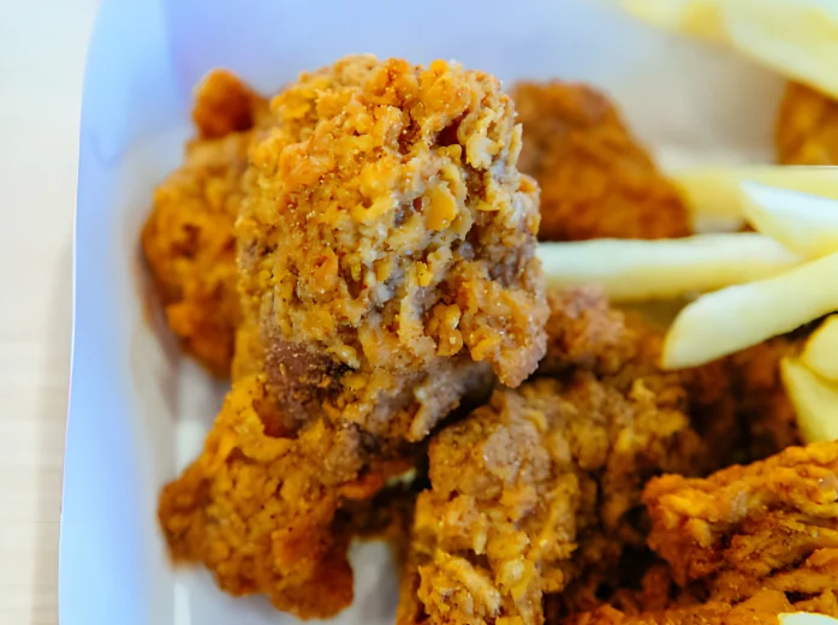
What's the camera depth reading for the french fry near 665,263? 0.22 meters.
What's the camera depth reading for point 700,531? 0.18 meters.
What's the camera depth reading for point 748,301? 0.20 meters.
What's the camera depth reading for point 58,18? 0.24 meters.
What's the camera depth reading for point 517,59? 0.26 meters.
